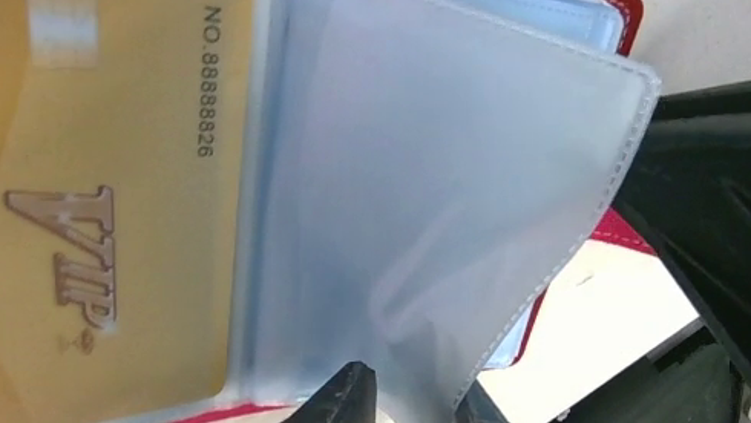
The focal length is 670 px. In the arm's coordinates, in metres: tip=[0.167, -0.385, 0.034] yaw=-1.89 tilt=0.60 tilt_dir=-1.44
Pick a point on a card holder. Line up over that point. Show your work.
Card holder: at (428, 147)
Going straight down, the gripper lands at: (408, 380)
Offset right in the picture: about 0.006 m
Offset up in the picture: about 0.055 m
Picture right, in the arm's axes = (cos(yaw), sin(yaw)) = (cos(-1.89), sin(-1.89)) = (-0.314, -0.949)
Picture up, in the arm's axes = (-sin(yaw), cos(yaw)) = (0.949, -0.314)
Move = offset right * picture right + offset up * picture up = 0.006 * (-0.314, -0.949) + 0.055 * (0.949, -0.314) = (0.050, -0.023) m
Target = tip + move = (0.167, -0.385) + (0.050, -0.023) = (0.217, -0.408) m
Length of the move = sqrt(0.050^2 + (-0.023)^2) = 0.055 m
Lined up before moving (within 0.02 m)? 0.055 >= 0.02, so no
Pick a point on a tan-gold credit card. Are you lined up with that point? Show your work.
Tan-gold credit card: at (40, 68)
Going straight down, the gripper lands at: (408, 380)
Offset right in the picture: about -0.051 m
Offset up in the picture: about 0.074 m
Picture right, in the arm's axes = (cos(yaw), sin(yaw)) = (cos(-1.89), sin(-1.89)) = (-0.314, -0.949)
Picture up, in the arm's axes = (-sin(yaw), cos(yaw)) = (0.949, -0.314)
Move = offset right * picture right + offset up * picture up = -0.051 * (-0.314, -0.949) + 0.074 * (0.949, -0.314) = (0.086, 0.025) m
Target = tip + move = (0.167, -0.385) + (0.086, 0.025) = (0.253, -0.360) m
Length of the move = sqrt(0.086^2 + 0.025^2) = 0.090 m
Lined up (within 0.02 m)? 0.090 >= 0.02, so no
